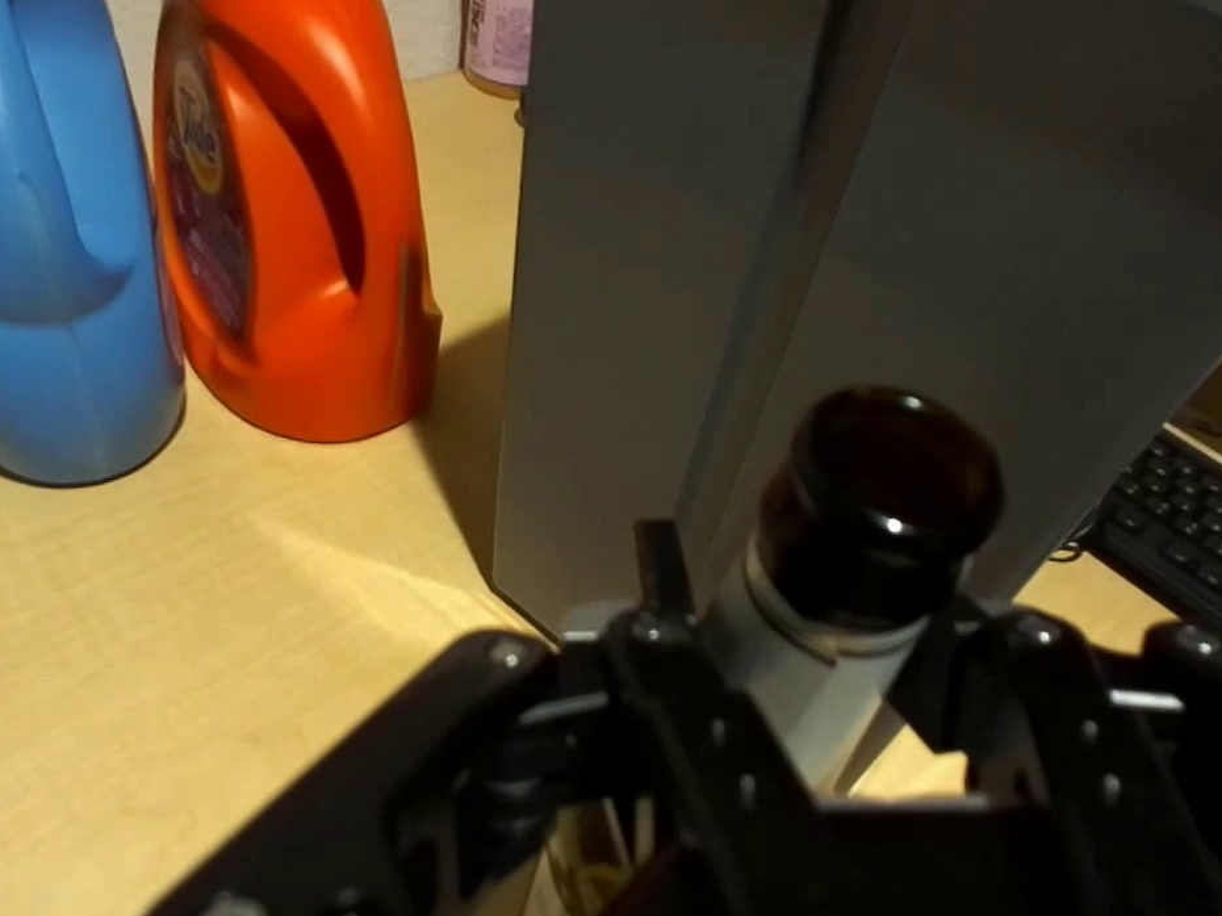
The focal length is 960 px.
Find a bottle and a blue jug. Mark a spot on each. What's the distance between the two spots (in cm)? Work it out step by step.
Bottle: pixel (853, 572), depth ≈ 12.0 cm
Blue jug: pixel (53, 355), depth ≈ 41.5 cm
Gap in the image plane ≈ 27.0 cm
Depth gap = 41.5 − 12.0 = 29.5 cm
Total distance = √(gap in the image plane² + depth gap²) = √(27.0² + 29.5²) = 40.0 cm
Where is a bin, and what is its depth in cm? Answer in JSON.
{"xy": [643, 316], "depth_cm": 31.8}
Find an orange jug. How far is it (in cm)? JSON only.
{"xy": [301, 362], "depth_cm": 49.6}
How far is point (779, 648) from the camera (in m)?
0.13
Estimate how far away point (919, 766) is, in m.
0.45
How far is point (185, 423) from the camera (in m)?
0.53
